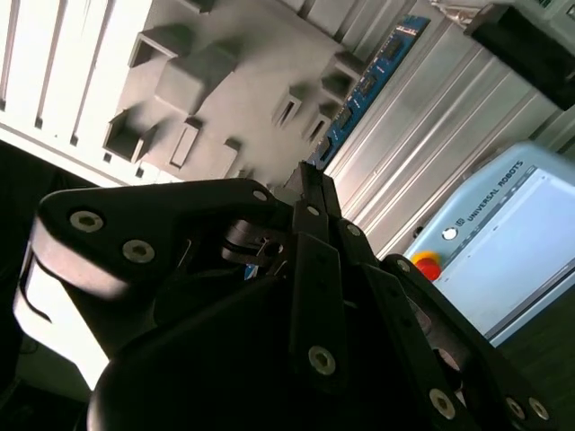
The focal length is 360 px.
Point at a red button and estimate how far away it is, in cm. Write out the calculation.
Pixel: (429, 264)
Edge pixels: (421, 260), (438, 277)
Size in pixels = sqrt((438 - 421)**2 + (277 - 260)**2) = 24 px
True size ~ 2.8 cm
Depth = focal length * true size / size in pixels = 360 * 2.8 / 24 = 42.0 cm
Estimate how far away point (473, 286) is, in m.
0.46
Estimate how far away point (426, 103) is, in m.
0.37
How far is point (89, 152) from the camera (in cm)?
41.4
